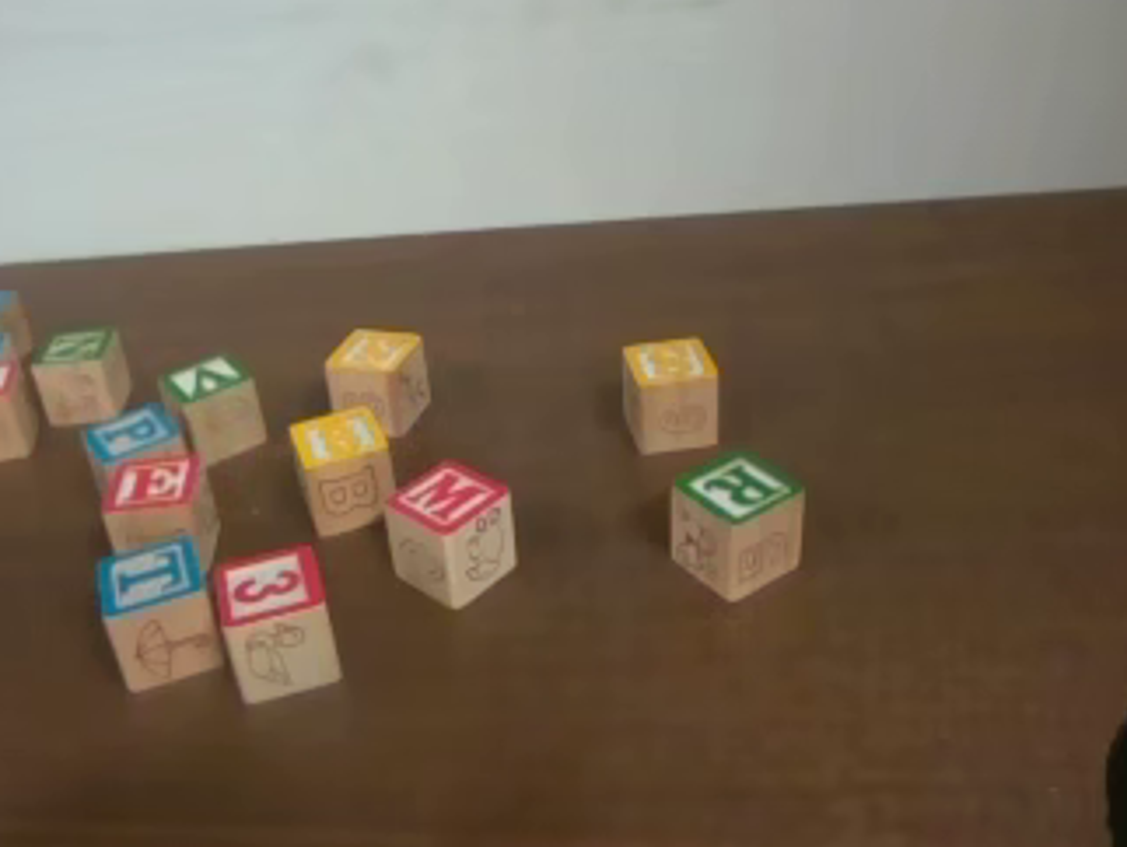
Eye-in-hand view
(1) I need the wooden cube at pixel (740, 498) at the block at pixel (274, 617). Do I move it left or right in the picture?
Solution: Left.
(2) Does the wooden cube at pixel (740, 498) have a width smaller than 3.4 inches? (Y/N)
Solution: Y.
(3) Given a 2.5 inches finger opening, is the block at pixel (274, 617) too wide? (Y/N)
Solution: N.
